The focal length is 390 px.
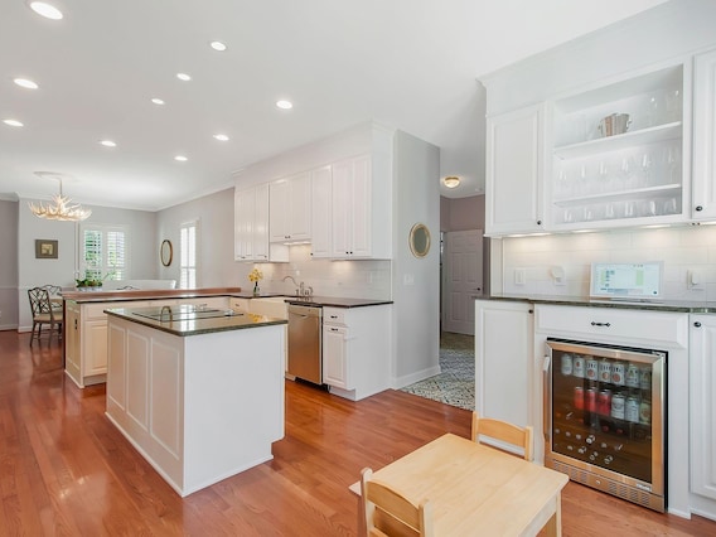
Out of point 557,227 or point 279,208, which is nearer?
point 557,227

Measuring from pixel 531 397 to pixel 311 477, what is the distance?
1.53 m

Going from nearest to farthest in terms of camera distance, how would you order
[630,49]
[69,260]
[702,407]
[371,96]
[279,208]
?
[702,407], [630,49], [371,96], [279,208], [69,260]

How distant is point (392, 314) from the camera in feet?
13.9

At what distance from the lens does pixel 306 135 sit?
14.9 ft

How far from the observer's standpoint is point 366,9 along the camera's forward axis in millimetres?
2326

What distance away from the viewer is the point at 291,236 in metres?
5.06

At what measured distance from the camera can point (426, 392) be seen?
159 inches

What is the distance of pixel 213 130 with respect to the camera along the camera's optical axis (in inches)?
174

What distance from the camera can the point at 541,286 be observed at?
9.71ft

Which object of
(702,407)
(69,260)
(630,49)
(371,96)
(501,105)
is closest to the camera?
(702,407)

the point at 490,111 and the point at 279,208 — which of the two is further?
the point at 279,208

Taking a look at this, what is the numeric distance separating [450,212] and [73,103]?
20.6 ft

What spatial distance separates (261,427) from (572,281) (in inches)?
96.3

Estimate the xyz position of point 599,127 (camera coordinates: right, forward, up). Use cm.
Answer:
(168, 262, 98)

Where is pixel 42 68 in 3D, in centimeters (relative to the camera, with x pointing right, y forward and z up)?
(-243, 311, 155)

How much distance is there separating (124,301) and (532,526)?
4791mm

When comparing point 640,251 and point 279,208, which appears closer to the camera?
point 640,251

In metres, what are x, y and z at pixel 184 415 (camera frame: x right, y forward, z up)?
(-0.99, 2.26, -0.84)

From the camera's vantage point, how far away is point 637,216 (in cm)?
251

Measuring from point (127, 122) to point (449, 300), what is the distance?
608 centimetres

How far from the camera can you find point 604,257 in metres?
2.67

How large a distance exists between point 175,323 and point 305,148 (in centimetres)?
304
